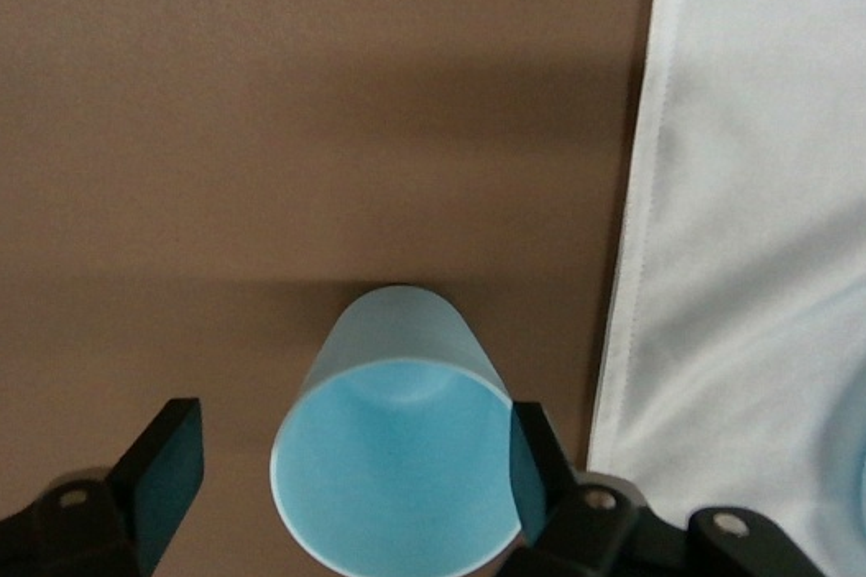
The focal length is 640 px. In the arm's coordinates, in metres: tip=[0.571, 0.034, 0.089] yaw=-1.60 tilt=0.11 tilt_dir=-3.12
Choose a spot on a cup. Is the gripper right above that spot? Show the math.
Cup: at (391, 449)
Spot straight below the gripper: (367, 311)
Error right in the image ~ 0.008 m
Error up in the image ~ -0.048 m
Image right, in the arm's axes = (cos(yaw), sin(yaw)) = (cos(-1.60), sin(-1.60)) = (-0.029, -1.000)
Image up, in the arm's axes = (-sin(yaw), cos(yaw)) = (1.000, -0.029)
Move = error right * image right + error up * image up = 0.008 * (-0.029, -1.000) + (-0.048) * (1.000, -0.029) = (-0.048, -0.007) m
Target = tip + move = (0.571, 0.034) + (-0.048, -0.007) = (0.523, 0.027) m
Length of the move = sqrt((-0.048)**2 + (-0.007)**2) = 0.049 m
Lined up (within 0.02 m)? 0.049 >= 0.02, so no
